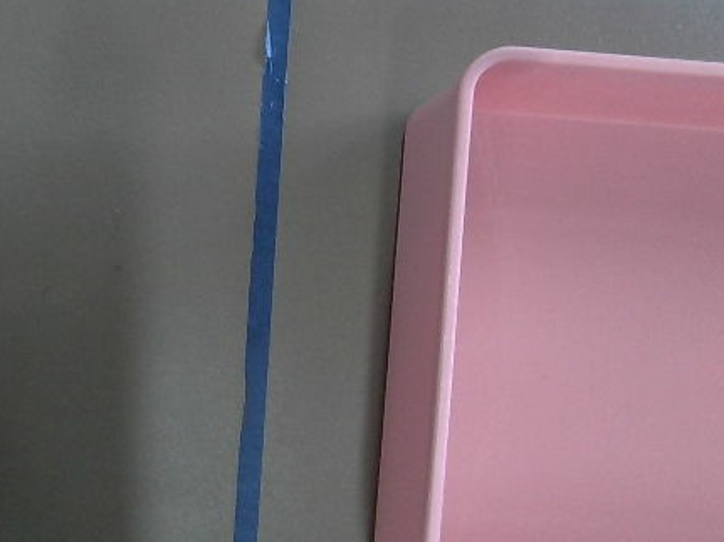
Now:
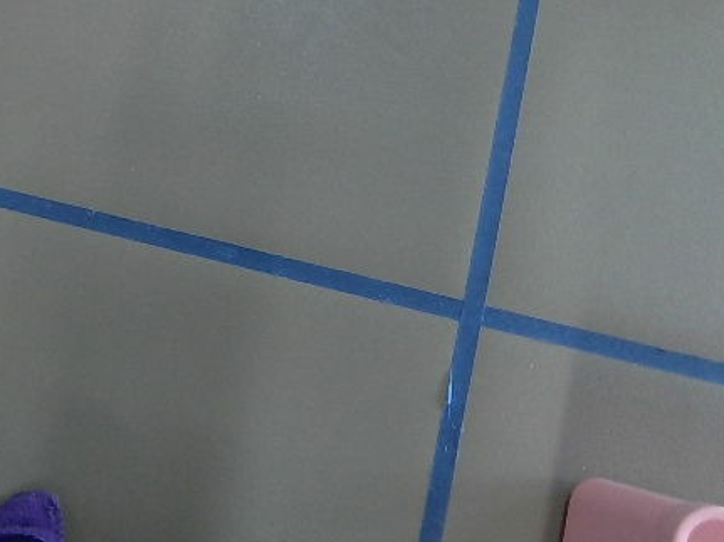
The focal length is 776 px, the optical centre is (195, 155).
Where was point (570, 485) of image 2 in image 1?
[404, 117]
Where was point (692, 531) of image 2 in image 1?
[479, 79]
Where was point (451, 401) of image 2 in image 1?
[270, 54]
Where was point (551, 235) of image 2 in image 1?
out of view
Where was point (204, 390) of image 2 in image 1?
[5, 93]
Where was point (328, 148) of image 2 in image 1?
out of view
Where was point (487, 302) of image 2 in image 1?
out of view
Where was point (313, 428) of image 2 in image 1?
[128, 111]
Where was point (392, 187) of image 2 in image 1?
out of view
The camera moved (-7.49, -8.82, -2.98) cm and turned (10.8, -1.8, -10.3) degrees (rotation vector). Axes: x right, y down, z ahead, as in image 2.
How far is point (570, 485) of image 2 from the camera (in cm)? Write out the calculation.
In image 1: (404, 117)
Lens distortion: small
Without the rotation = (404, 117) rotated by (-10.8, 1.8, 10.3) degrees = (423, 305)
Parallax in y = 305 − 485 = -180 px
Pixels from centre = 305 − 155 = 150 px
Depth = (focal length × move down − pixels from centre × move ahead) ÷ parallax = (776 × (-8.82) − 150 × (-2.98)) ÷ (-180) = (-6844.32 − (-447)) ÷ (-180) = -6397.32 ÷ (-180) = 35.5 cm
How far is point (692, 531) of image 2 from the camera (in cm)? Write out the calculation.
In image 1: (479, 79)
Lens distortion: small
Without the rotation = (479, 79) rotated by (-10.8, 1.8, 10.3) degrees = (505, 280)
Parallax in y = 280 − 531 = -251 px
Pixels from centre = 280 − 155 = 125 px
Depth = (focal length × move down − pixels from centre × move ahead) ÷ parallax = (776 × (-8.82) − 125 × (-2.98)) ÷ (-251) = (-6844.32 − (-372.5)) ÷ (-251) = -6471.82 ÷ (-251) = 25.8 cm
